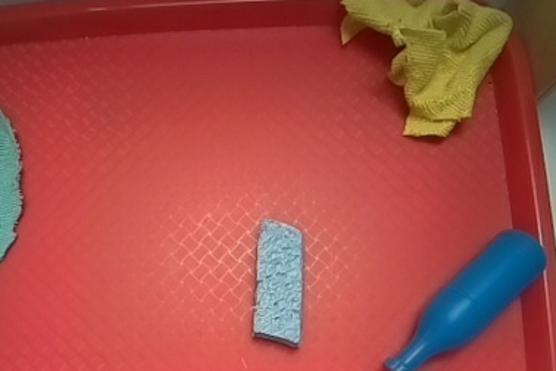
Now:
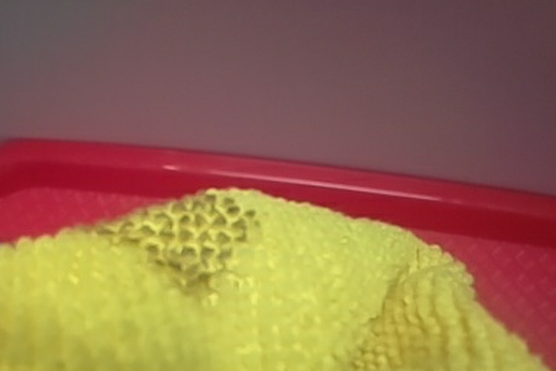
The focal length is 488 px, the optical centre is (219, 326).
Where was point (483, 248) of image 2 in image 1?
[320, 29]
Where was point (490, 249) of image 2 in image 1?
[326, 29]
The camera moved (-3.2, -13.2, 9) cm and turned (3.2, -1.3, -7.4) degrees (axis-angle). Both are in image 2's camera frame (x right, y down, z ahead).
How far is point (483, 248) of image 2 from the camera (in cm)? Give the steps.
Match in image 1: (320, 29)
Lens distortion: too large to triangulate
Estimated depth: about 23.7 cm
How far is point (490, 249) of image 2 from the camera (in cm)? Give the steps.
Match in image 1: (326, 29)
Lens distortion: too large to triangulate
Estimated depth: about 23.7 cm
